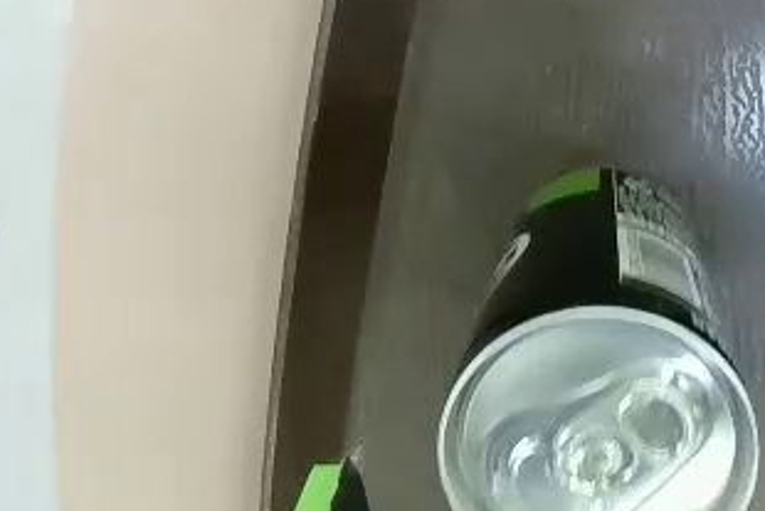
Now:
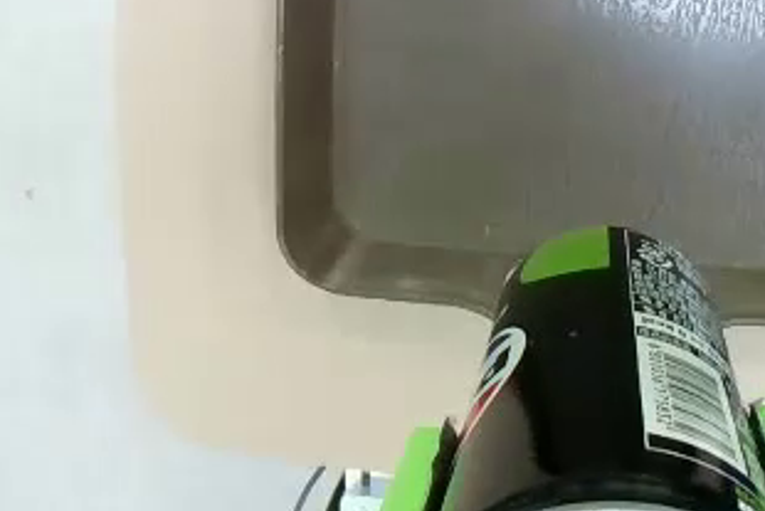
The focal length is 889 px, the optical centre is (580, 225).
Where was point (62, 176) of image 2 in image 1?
[32, 227]
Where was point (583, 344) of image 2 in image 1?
on the gripper
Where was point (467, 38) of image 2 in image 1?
hidden
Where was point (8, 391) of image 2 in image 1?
out of view
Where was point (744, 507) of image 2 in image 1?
on the gripper
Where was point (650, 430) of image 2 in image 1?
on the gripper
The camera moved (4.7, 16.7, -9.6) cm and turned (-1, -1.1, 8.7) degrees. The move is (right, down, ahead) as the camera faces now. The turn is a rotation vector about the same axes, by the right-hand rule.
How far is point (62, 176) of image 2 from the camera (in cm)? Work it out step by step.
Same point in image 1: (32, 227)
Lens distortion: too large to triangulate
Depth by eye ≈ 116.5 cm
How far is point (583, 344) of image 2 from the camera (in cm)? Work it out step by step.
Same point in image 1: it moves with the camera, so can't triangulate
Depth by eye ≈ 13.6 cm
